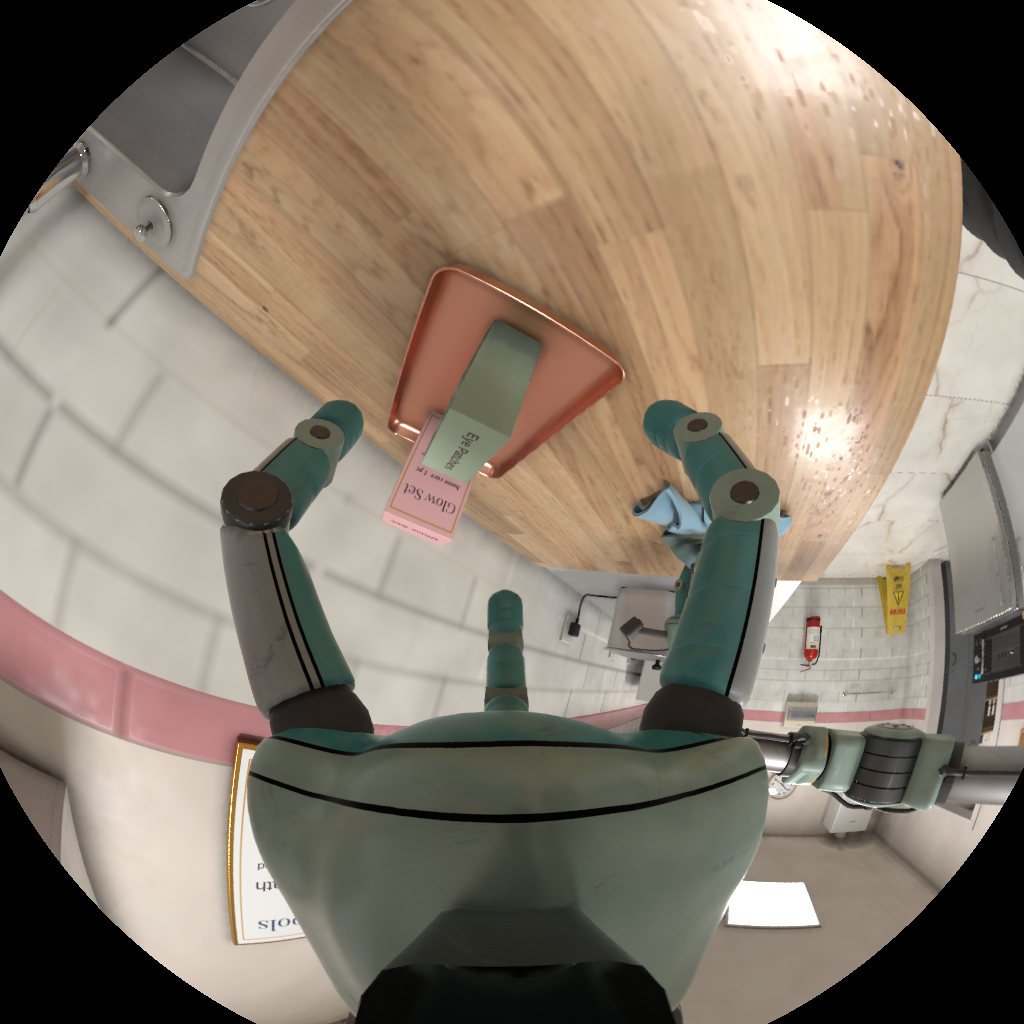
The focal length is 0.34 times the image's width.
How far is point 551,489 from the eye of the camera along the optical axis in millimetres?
444

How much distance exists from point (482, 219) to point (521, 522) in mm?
469

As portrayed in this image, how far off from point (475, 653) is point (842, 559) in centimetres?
316.9

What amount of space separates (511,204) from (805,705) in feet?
12.011

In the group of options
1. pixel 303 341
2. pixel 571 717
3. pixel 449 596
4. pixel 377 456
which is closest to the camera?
pixel 303 341

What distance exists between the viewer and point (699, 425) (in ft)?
0.299

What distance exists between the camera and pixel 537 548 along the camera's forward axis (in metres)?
0.686

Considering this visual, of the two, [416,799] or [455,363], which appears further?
[455,363]

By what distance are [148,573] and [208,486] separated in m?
0.119

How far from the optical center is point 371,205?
0.479 feet

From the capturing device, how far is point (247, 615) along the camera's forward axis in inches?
1.83

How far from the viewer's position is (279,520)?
63mm

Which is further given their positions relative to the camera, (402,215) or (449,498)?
(449,498)

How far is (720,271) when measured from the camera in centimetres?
13.8

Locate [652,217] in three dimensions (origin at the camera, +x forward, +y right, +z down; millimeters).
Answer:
(125, 75, -156)

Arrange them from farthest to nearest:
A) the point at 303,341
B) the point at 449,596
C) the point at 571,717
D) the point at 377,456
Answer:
the point at 571,717 > the point at 449,596 > the point at 377,456 > the point at 303,341

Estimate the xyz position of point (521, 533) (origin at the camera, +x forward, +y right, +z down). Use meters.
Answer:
(0.630, 0.017, 0.039)

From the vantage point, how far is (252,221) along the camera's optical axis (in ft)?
0.481

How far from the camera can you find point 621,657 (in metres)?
1.443

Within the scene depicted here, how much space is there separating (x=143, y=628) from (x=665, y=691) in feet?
1.455

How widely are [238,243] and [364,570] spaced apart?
0.422 m

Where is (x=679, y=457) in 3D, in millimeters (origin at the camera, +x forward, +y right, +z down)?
(102, 54, -18)

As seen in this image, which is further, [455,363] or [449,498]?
[449,498]
